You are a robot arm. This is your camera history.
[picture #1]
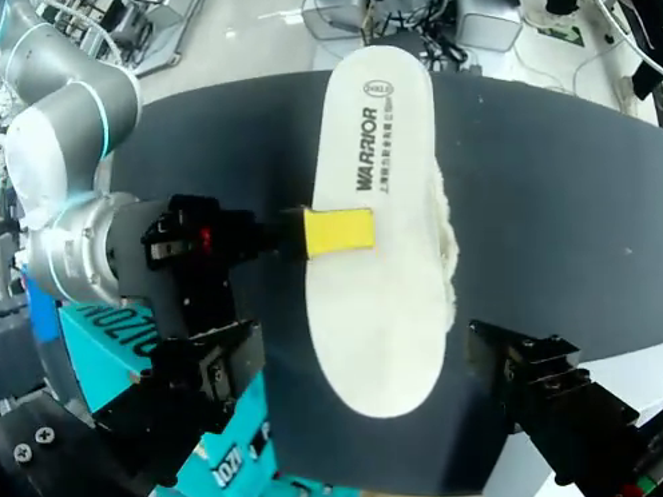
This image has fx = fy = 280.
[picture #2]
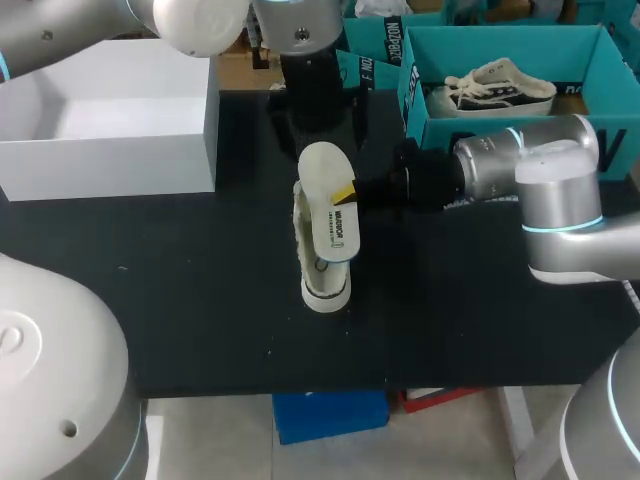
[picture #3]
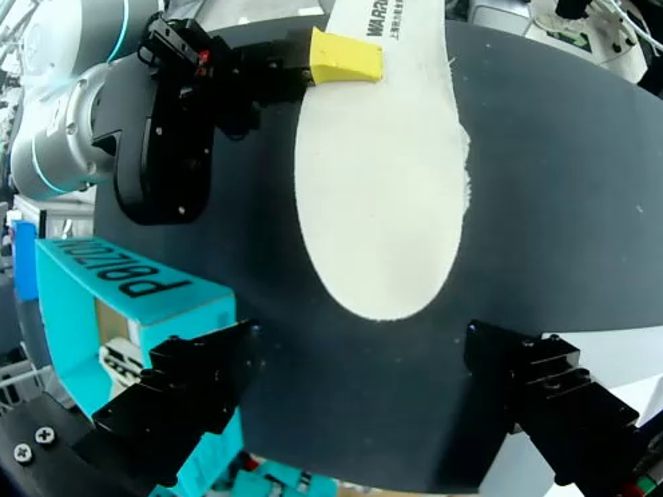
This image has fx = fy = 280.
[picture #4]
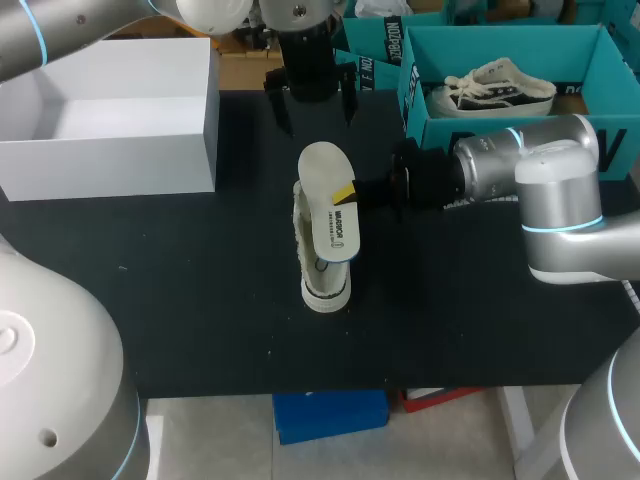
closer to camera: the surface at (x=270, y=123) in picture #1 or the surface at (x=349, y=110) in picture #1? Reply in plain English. The surface at (x=270, y=123) in picture #1 and the surface at (x=349, y=110) in picture #1 differ in depth, and the closer of them is the surface at (x=349, y=110) in picture #1.
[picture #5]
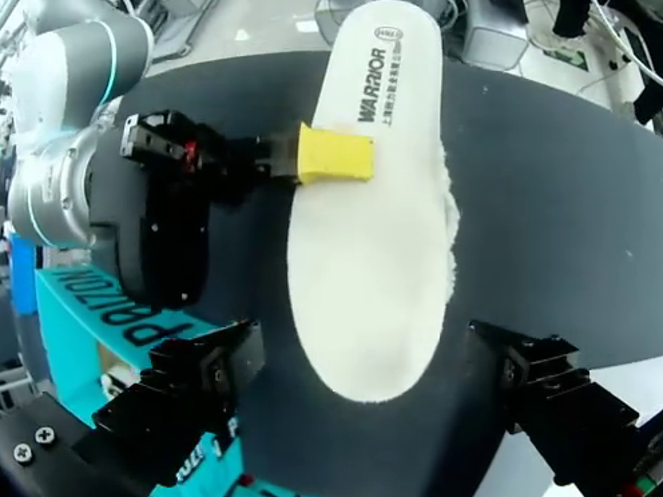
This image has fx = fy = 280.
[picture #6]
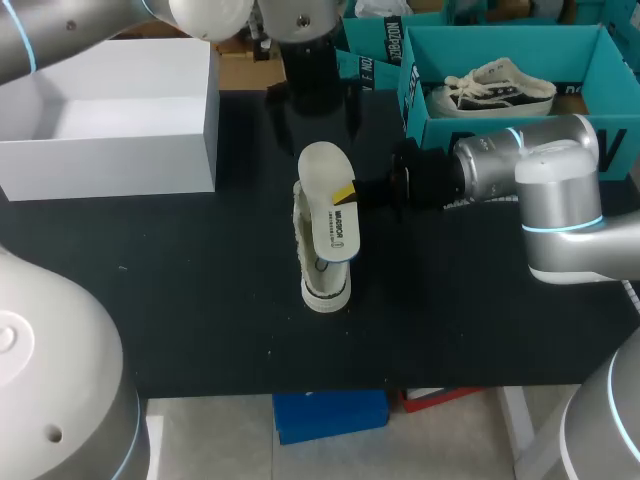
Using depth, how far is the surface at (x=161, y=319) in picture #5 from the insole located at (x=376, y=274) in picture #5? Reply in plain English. distance from the surface at (x=161, y=319) in picture #5 to the insole located at (x=376, y=274) in picture #5 is roughly 32.3 centimeters
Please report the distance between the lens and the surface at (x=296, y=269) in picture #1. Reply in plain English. The camera is separated from the surface at (x=296, y=269) in picture #1 by 35.6 centimeters.
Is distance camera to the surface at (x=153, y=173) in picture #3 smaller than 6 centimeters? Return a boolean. False
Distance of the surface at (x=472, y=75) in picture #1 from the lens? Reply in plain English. The distance from the camera to the surface at (x=472, y=75) in picture #1 is 27.0 centimeters.
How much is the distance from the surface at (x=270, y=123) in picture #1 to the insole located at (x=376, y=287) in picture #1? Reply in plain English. A string stretched from the surface at (x=270, y=123) in picture #1 to the insole located at (x=376, y=287) in picture #1 would measure 28.5 centimeters.
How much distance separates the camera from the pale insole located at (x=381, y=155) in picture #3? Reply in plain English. The pale insole located at (x=381, y=155) in picture #3 lies at roughly 12.7 centimeters from the camera.
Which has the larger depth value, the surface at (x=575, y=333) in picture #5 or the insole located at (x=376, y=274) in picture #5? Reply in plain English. Ranking the surface at (x=575, y=333) in picture #5 and the insole located at (x=376, y=274) in picture #5 by depth, the farther comes out as the surface at (x=575, y=333) in picture #5.
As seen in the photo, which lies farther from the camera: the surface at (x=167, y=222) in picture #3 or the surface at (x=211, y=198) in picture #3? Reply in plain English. Of the surface at (x=167, y=222) in picture #3 and the surface at (x=211, y=198) in picture #3, the one farther from the camera is the surface at (x=211, y=198) in picture #3.
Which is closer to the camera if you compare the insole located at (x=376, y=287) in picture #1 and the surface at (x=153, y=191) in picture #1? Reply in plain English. Of the insole located at (x=376, y=287) in picture #1 and the surface at (x=153, y=191) in picture #1, nearest the camera position is the insole located at (x=376, y=287) in picture #1.
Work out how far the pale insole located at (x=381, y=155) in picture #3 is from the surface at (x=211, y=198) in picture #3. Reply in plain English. A string stretched from the pale insole located at (x=381, y=155) in picture #3 to the surface at (x=211, y=198) in picture #3 would measure 28.6 centimeters.
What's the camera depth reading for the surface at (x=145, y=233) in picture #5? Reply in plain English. From the lens, the surface at (x=145, y=233) in picture #5 is about 12.4 centimeters away.
